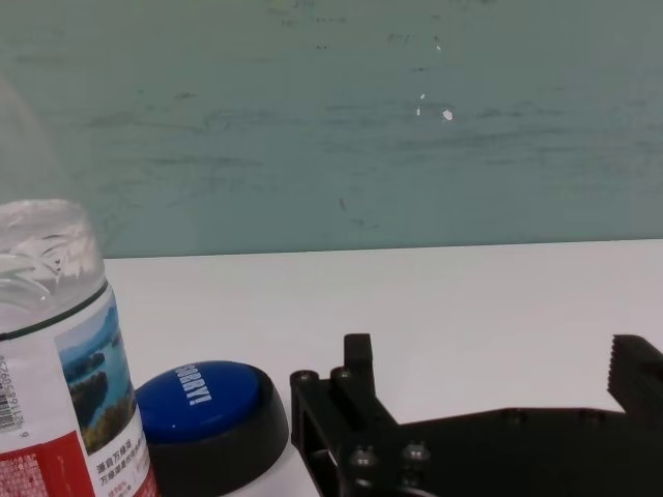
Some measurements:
What's the depth to the surface at 608,259, in centimeters? Leave out the unit.
Answer:
54.4
How far off is the surface at 339,192 from whoever took this picture, in centimeters? Leave out the unit.
Answer:
61.7
Give the depth of the surface at 456,269 relative to the camera. In centimeters, please. Leave out the unit.
Answer:
55.5
In this picture, how far from the camera is the surface at 124,410, in centimeters? Leave out the unit.
Answer:
21.2
Can you tell how far the surface at 421,328 is from the camera, in centimeters? Leave out the unit.
Answer:
45.1
Is distance camera to the surface at 506,357 smaller than 17 cm? Yes or no?
Answer:
No
Give me the depth of the surface at 589,74. In centimeters, please. Leave out the unit.
Answer:
54.1
